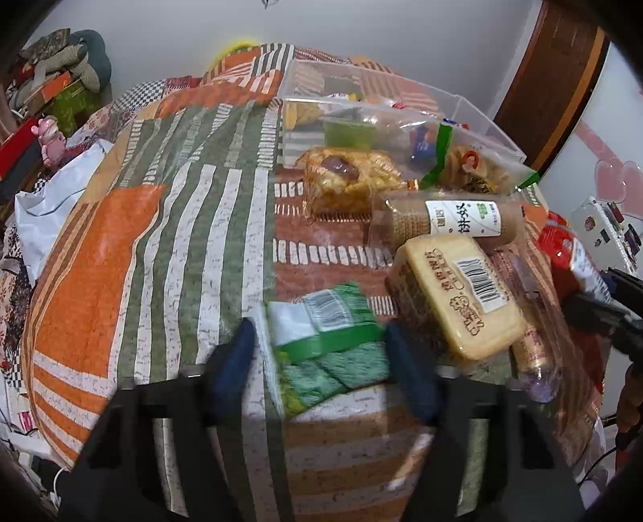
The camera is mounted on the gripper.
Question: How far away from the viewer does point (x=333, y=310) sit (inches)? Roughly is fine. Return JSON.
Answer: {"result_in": 4}

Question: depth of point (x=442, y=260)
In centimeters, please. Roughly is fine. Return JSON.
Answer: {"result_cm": 12}

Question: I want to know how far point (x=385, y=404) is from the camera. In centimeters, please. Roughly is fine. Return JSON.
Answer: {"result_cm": 10}

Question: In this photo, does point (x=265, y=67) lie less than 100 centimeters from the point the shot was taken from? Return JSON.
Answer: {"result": true}

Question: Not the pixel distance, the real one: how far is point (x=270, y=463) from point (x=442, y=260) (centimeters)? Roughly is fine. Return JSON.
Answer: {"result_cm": 13}

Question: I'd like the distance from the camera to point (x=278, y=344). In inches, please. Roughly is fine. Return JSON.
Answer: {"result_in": 4}

